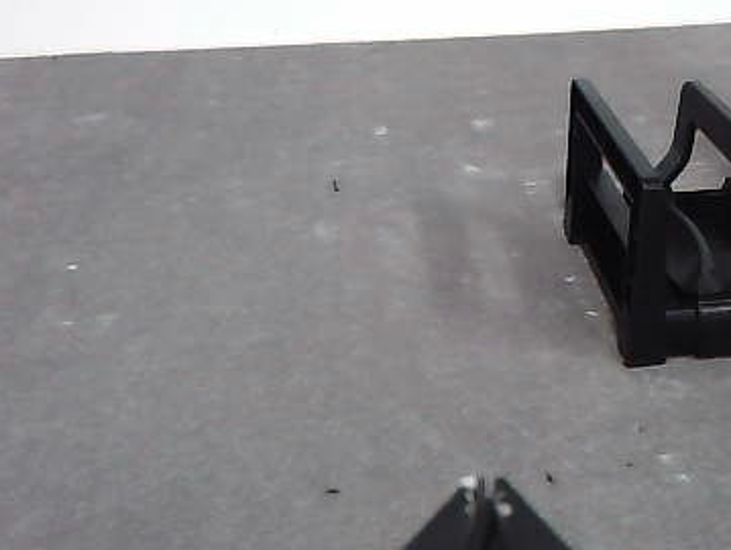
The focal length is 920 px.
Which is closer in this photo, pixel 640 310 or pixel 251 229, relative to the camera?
pixel 640 310

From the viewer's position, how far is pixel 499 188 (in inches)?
19.89

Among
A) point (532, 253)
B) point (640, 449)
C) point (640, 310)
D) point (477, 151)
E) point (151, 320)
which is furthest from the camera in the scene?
point (477, 151)

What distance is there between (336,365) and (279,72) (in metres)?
0.381

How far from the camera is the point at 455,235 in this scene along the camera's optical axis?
0.460 meters

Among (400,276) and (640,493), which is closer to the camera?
(640,493)

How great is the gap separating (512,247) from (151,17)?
43.4 centimetres

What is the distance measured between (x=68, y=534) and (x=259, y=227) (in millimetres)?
212

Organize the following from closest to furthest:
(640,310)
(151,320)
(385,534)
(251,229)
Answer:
(385,534) < (640,310) < (151,320) < (251,229)

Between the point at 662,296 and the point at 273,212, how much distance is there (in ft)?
0.737

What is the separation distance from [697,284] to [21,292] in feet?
0.968

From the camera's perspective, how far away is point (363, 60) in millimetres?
720

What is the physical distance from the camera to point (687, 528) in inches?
10.89

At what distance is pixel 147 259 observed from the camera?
0.458 metres

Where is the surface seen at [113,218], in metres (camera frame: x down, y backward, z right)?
(-0.028, -0.500, -0.128)

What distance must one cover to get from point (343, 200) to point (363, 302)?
0.108 meters

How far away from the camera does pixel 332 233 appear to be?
470mm

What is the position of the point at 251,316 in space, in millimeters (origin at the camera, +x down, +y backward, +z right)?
(18, -405, -48)

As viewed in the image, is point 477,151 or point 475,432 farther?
point 477,151

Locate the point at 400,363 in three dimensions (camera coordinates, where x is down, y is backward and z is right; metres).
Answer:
(0.035, -0.367, 0.014)

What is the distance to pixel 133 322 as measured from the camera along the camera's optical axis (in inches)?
16.06

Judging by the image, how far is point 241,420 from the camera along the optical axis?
344 millimetres

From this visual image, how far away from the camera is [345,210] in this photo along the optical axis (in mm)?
491
